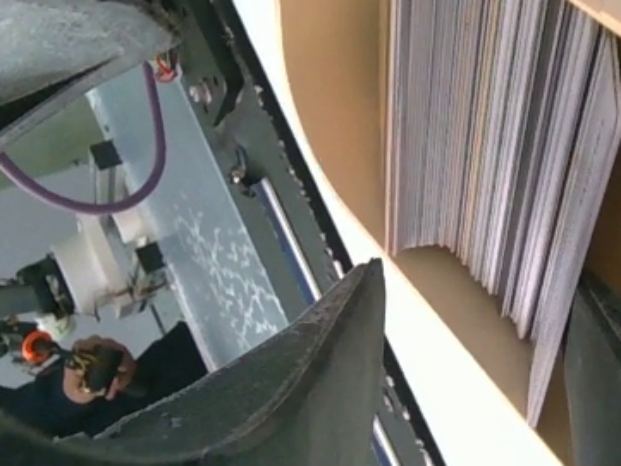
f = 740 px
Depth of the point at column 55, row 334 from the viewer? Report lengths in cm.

Its depth is about 112.7 centimetres.

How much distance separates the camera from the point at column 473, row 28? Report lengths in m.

Approximately 0.146 metres.

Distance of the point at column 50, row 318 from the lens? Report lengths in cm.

The depth is 113.6 centimetres.

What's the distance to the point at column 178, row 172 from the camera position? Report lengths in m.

Approximately 0.611 metres.

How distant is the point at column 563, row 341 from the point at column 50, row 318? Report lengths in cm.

Roughly 106.2 centimetres.

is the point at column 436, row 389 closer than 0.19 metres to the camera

no

